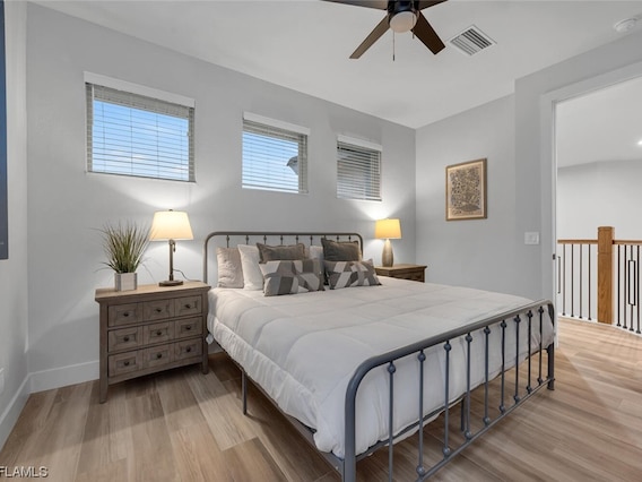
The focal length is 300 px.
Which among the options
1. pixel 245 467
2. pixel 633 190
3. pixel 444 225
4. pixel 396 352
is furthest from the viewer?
pixel 633 190

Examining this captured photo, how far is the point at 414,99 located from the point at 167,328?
12.3 ft

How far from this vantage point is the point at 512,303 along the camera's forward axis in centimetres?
204

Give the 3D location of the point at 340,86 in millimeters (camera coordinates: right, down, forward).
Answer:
(242, -1804, 3530)

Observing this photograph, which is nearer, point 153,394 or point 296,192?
point 153,394

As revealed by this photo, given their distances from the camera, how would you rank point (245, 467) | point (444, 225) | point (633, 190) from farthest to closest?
point (633, 190), point (444, 225), point (245, 467)

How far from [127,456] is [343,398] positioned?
1.37 metres

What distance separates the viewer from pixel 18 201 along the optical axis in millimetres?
2196

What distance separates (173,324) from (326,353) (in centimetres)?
172

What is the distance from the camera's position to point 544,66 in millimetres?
3042

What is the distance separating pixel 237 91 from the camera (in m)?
3.27

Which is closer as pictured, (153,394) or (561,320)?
(153,394)

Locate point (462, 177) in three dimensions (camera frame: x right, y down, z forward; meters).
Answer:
(2.01, -0.90, 4.17)

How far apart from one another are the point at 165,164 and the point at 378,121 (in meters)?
2.96

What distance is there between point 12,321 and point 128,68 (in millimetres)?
2174

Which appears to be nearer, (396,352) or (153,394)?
(396,352)

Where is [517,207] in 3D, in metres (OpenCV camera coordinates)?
(2.23, -0.38, 3.32)

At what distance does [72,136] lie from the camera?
99.7 inches

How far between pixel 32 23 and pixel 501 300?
406 cm

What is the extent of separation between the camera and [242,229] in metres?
3.30

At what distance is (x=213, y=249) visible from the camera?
313cm

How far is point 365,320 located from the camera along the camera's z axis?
5.60 ft

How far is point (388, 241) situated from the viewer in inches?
166
